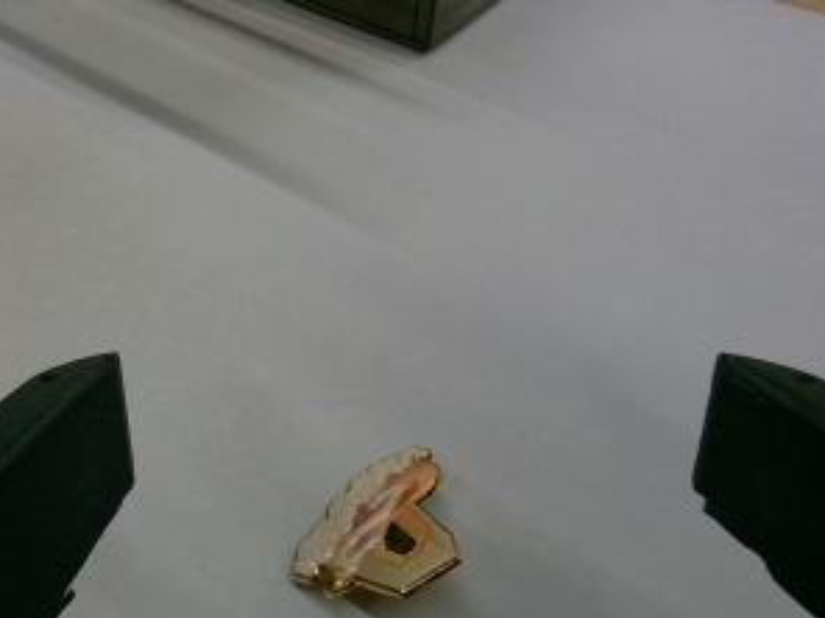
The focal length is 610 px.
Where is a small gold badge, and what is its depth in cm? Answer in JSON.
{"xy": [380, 549], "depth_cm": 11.7}
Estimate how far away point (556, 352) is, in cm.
16.1
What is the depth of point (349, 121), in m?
0.22
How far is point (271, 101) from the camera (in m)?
0.23
